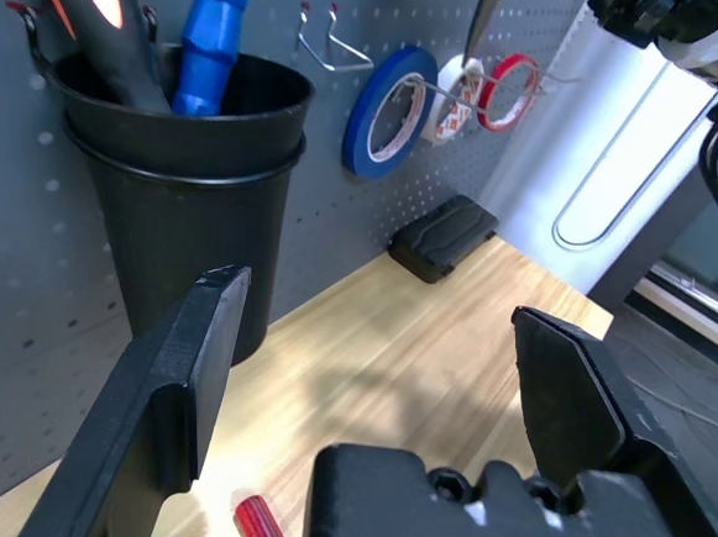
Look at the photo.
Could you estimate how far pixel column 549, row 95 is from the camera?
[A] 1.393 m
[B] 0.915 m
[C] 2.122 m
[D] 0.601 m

B

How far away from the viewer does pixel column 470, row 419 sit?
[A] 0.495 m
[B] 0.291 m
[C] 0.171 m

A

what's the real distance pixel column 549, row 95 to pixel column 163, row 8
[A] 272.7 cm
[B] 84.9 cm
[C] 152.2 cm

B

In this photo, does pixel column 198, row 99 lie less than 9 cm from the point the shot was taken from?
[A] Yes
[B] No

B

